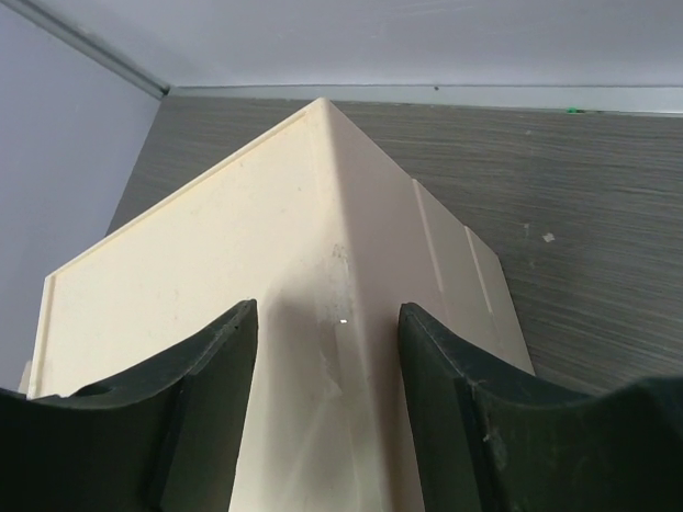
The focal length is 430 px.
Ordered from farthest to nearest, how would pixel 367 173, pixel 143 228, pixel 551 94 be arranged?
pixel 551 94, pixel 143 228, pixel 367 173

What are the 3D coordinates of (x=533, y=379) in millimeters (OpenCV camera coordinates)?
(35, 23, 79)

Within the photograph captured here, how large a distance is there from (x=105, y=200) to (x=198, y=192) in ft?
2.354

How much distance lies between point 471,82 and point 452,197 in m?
0.122

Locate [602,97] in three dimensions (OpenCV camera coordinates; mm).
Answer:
(207, -126, 344)

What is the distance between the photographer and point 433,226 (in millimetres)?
223

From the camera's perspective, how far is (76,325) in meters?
0.233

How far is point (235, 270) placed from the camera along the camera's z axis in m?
0.171

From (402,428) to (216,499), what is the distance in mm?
55

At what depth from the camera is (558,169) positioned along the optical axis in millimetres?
344

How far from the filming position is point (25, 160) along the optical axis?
2.266 ft

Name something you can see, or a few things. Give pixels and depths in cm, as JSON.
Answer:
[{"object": "cream chest", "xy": [208, 275], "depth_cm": 18.0}]

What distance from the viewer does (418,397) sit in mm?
109

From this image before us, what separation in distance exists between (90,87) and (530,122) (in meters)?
0.722

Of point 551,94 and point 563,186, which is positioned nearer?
point 563,186

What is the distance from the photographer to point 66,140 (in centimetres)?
72.7

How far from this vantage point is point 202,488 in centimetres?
8.6
